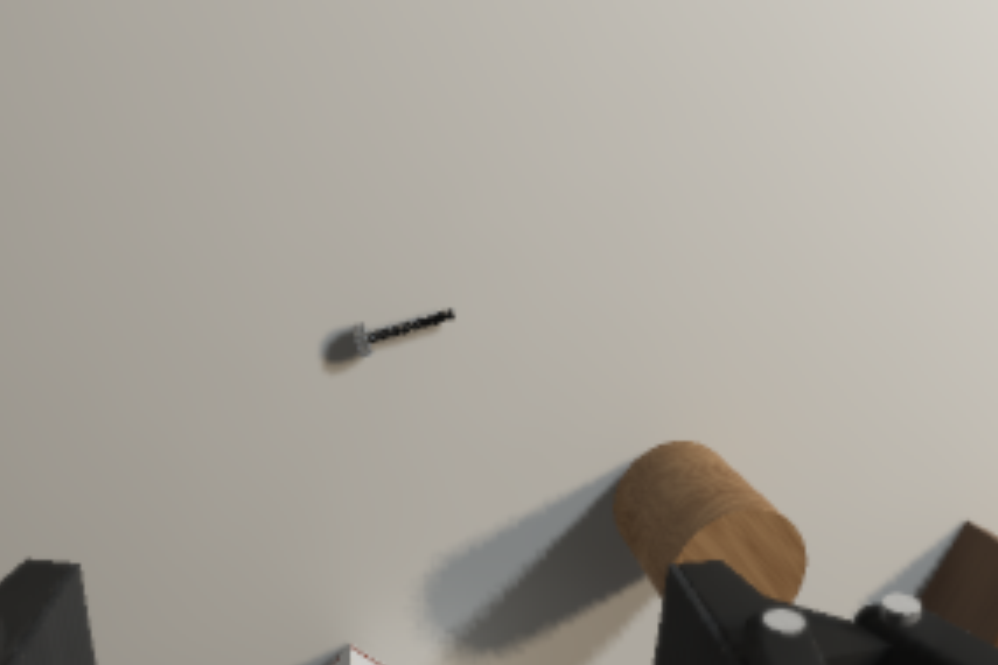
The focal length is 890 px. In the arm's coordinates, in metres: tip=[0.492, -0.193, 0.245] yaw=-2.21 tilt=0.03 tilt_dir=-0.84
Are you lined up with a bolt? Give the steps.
Bolt: pixel (393, 330)
Spot straight below the gripper: (371, 359)
Offset right in the picture: about 0.006 m
Offset up in the picture: about 0.010 m
Picture right, in the arm's axes = (cos(yaw), sin(yaw)) = (cos(-2.21), sin(-2.21)) = (-0.597, -0.803)
Picture up, in the arm's axes = (-sin(yaw), cos(yaw)) = (0.803, -0.597)
Move = offset right * picture right + offset up * picture up = 0.006 * (-0.597, -0.803) + 0.010 * (0.803, -0.597) = (0.004, -0.011) m
New position = tip + move = (0.492, -0.193) + (0.004, -0.011) = (0.496, -0.204) m
Length of the move = sqrt(0.004^2 + (-0.011)^2) = 0.012 m
Lined up (within 0.02 m)? 0.012 < 0.02, so yes
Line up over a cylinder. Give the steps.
Cylinder: pixel (705, 519)
Spot straight below the gripper: (371, 359)
Offset right in the picture: about 0.084 m
Offset up in the picture: about -0.030 m
Picture right, in the arm's axes = (cos(yaw), sin(yaw)) = (cos(-2.21), sin(-2.21)) = (-0.597, -0.803)
Picture up, in the arm's axes = (-sin(yaw), cos(yaw)) = (0.803, -0.597)
Move = offset right * picture right + offset up * picture up = 0.084 * (-0.597, -0.803) + (-0.030) * (0.803, -0.597) = (-0.074, -0.050) m
New position = tip + move = (0.492, -0.193) + (-0.074, -0.050) = (0.418, -0.243) m
Length of the move = sqrt((-0.074)^2 + (-0.050)^2) = 0.089 m
Lined up already (within 0.02 m)? 0.089 >= 0.02, so no
